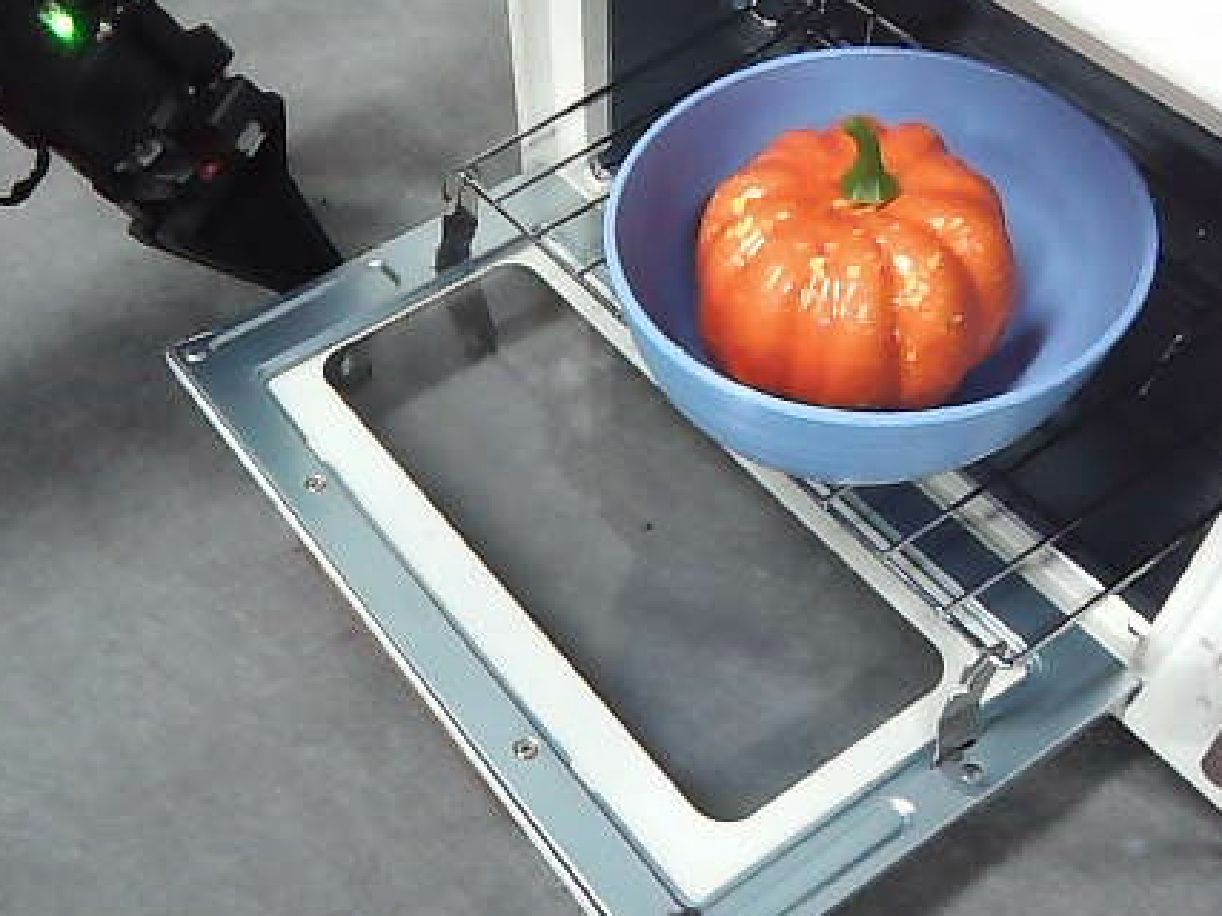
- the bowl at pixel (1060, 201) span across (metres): 0.133
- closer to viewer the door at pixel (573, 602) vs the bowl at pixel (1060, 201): bowl
